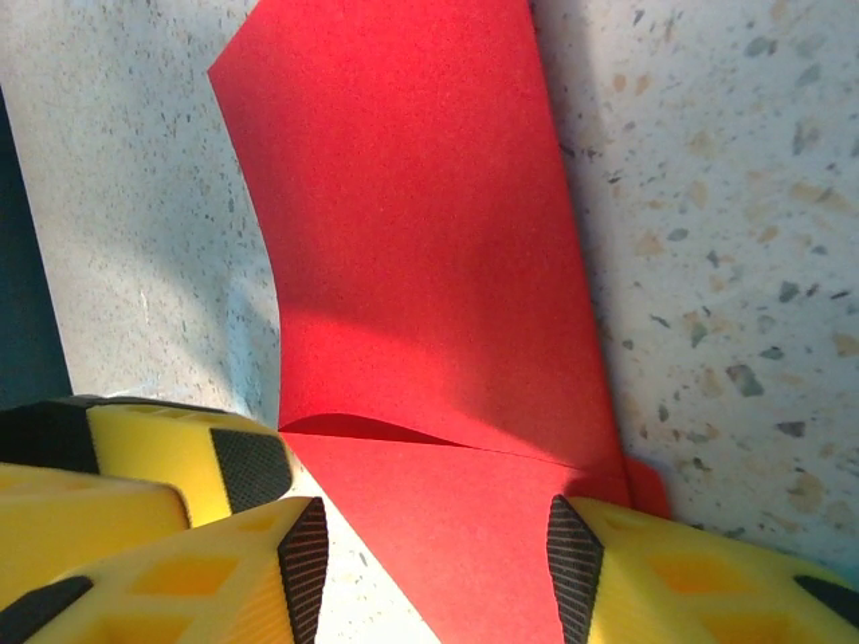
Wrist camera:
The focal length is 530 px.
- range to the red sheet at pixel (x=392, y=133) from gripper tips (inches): 2.9
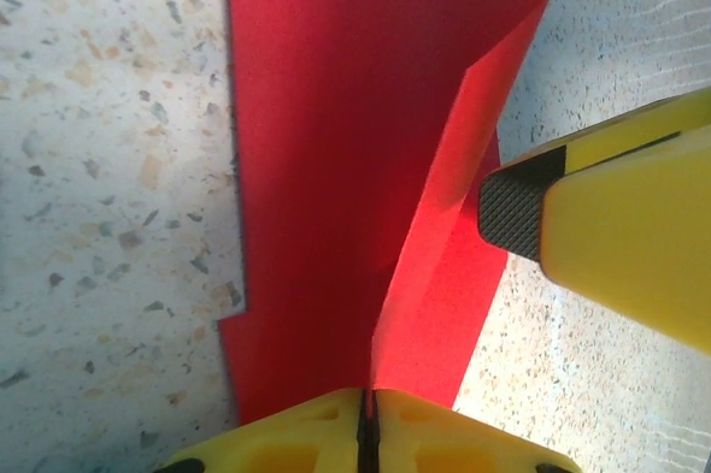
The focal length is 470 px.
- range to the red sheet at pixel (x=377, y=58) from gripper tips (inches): 3.0
